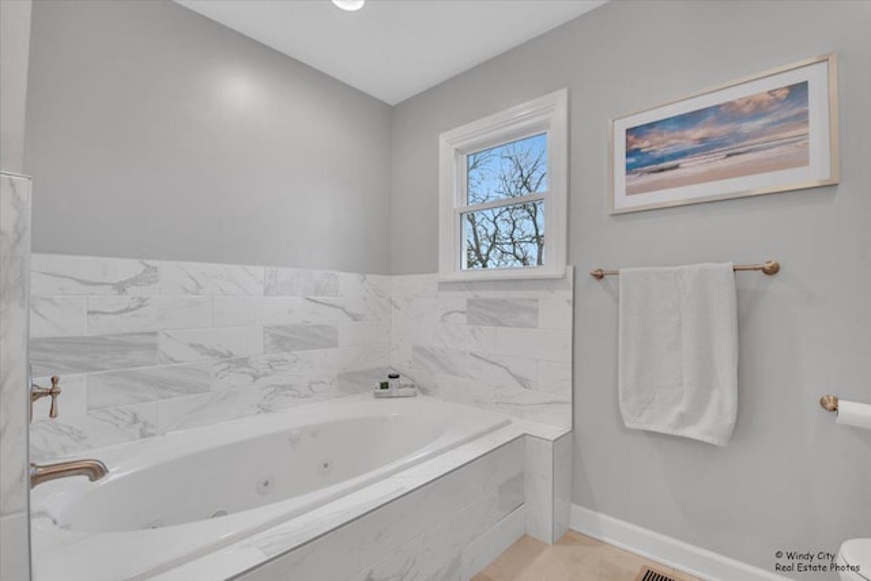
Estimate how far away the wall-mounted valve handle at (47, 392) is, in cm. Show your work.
Endpoints: (52, 375), (52, 418)
Physical size ~ 8.0 cm
Size in pixels = 418 - 375 = 43 px
Focal length ~ 400 px
Depth = focal length * physical size / size in pixels = 400 * 8.0 / 43 = 74.4 cm
